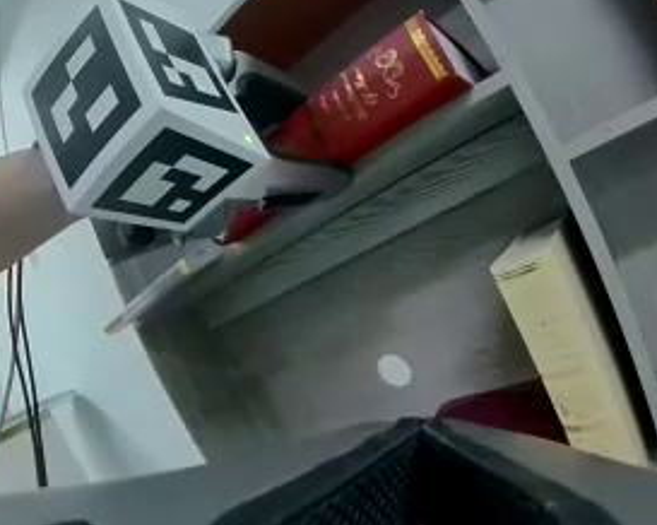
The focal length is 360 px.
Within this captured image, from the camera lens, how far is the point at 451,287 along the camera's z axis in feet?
1.320

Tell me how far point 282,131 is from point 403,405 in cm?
39.4

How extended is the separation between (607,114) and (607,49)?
66mm

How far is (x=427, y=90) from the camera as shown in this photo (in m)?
0.201

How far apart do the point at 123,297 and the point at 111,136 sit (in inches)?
20.47

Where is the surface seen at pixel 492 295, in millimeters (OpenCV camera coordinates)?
(180, 39, 377)

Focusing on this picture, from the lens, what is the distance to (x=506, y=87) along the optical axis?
20.4 cm

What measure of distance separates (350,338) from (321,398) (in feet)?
0.435

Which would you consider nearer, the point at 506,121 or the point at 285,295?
the point at 506,121

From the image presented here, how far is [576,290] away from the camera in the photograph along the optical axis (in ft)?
0.646

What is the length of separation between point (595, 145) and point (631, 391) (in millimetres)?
194

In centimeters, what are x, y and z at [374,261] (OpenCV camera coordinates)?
(5.6, -0.1, 45.1)

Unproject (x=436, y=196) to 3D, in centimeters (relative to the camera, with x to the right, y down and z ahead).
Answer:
(11.3, -7.1, 36.9)

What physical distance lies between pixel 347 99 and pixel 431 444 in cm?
20.8

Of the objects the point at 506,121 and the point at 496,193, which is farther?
the point at 496,193

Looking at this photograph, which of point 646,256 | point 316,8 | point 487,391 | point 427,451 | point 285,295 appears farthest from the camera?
point 285,295

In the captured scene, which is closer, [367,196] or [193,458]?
[367,196]

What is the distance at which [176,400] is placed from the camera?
56.3cm

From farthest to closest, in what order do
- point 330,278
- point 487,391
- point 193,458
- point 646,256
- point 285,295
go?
1. point 193,458
2. point 285,295
3. point 330,278
4. point 487,391
5. point 646,256

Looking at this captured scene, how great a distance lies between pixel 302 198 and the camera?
0.796ft

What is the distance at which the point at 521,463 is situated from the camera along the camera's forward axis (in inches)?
2.86

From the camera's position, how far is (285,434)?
0.644 m

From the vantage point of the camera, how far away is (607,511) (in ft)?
0.155
